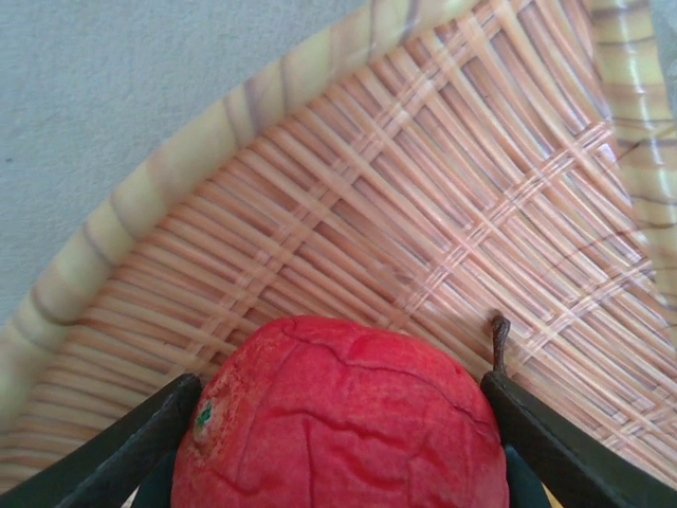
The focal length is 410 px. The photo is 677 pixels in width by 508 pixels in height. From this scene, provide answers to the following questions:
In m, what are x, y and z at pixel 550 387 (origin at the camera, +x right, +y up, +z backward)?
(0.064, -0.040, -0.120)

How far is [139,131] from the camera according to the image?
9.5 centimetres

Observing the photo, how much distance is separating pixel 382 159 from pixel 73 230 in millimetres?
73

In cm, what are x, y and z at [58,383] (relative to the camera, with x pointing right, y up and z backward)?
(-5.4, -2.6, -8.1)

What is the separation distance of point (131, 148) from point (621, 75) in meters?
0.108

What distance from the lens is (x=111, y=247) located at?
0.245 feet

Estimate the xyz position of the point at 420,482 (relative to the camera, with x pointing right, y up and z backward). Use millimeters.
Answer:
(14, -37, -66)

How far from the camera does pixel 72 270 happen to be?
74mm

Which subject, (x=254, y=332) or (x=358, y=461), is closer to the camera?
(x=358, y=461)

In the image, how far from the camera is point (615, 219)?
0.102 m

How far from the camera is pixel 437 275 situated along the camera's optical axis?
107mm

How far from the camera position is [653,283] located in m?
0.107

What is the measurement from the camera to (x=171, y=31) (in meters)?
0.094

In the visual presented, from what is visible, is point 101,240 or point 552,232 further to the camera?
point 552,232

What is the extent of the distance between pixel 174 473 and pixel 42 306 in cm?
3.9

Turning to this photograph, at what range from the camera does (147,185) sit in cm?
7.4

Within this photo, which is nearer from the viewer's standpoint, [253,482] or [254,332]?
[253,482]

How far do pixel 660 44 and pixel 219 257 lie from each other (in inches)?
5.91

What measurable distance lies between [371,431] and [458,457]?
16mm

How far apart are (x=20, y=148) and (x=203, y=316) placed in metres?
0.055

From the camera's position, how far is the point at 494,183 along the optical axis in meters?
0.098
